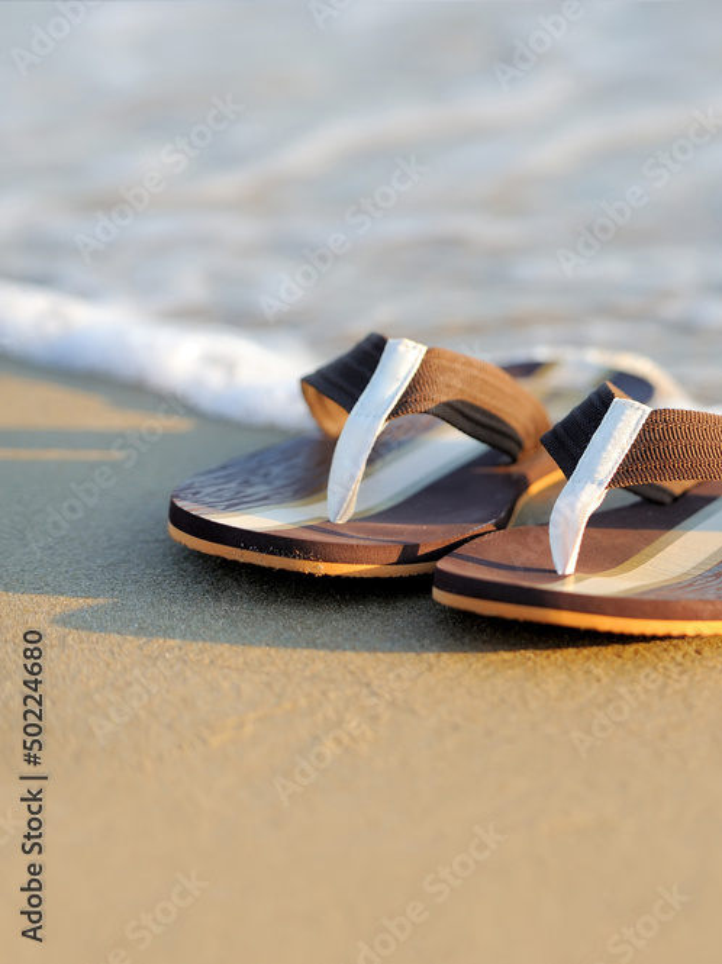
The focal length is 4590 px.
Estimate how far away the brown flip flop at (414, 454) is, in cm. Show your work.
Opposite edges: (178, 540), (662, 377)
Actual span ~ 22.1 cm
Span in pixels = sqrt((662 - 178)**2 + (540 - 377)**2) = 511 px
Distance = focal length * actual span / span in pixels = 4590 * 22.1 / 511 = 198.5 cm
